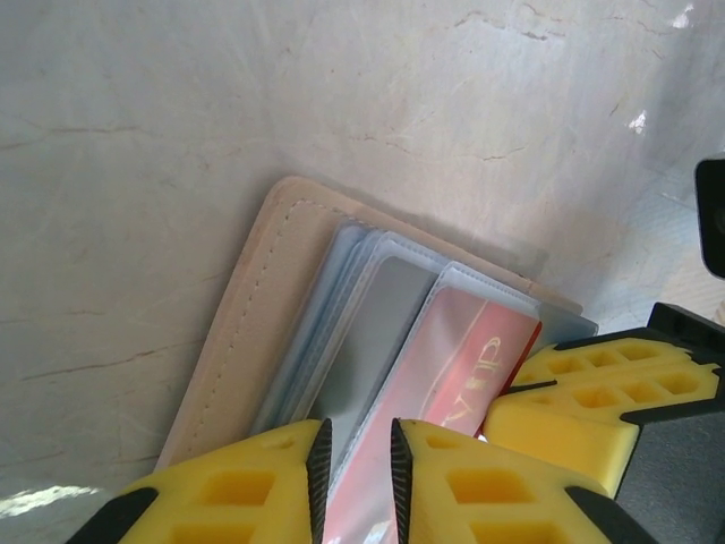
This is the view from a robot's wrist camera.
Prompt: Estimate how far the red credit card at 476,363 sits to the left or right of the gripper tips. Measure in cm. Leave out the unit. Use signs: + is right.
Response: 3.1

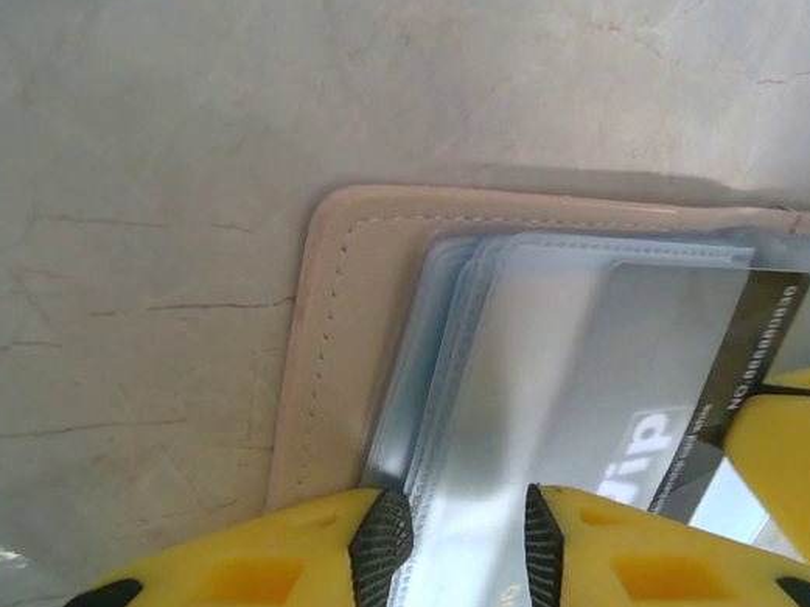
Prompt: Estimate how far the dark credit card at 762,333 sits to the left or right of the gripper tips. Measure in cm. Leave out the unit. Use signs: + is right.
Response: 6.0

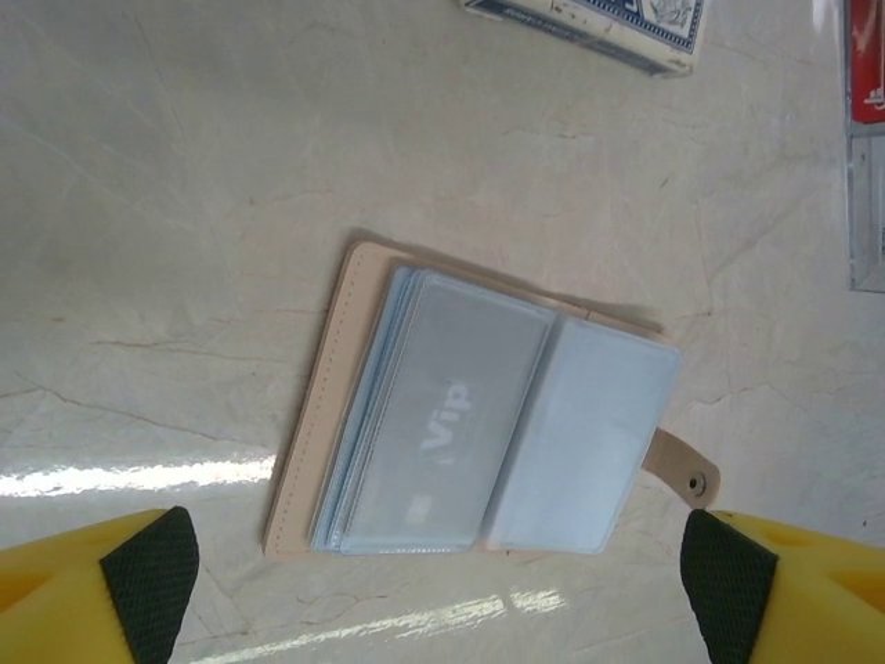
Prompt: Estimate how far the pale credit card at 450,415 sits to the left or right of the gripper tips. Measure in cm. Leave out the unit. Use signs: + is right.
Response: 0.5

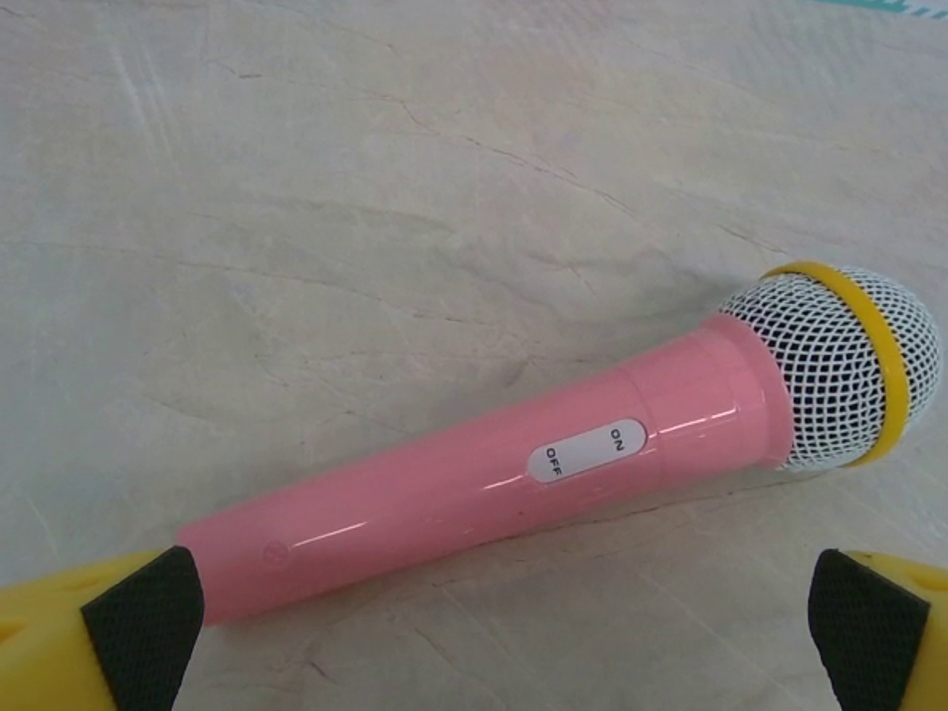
Prompt: Estimate how far the pink toy microphone at 525,476 sits to the left or right of the gripper tips. Measure in cm. Leave out the unit. Use signs: + is right.
Response: 0.5

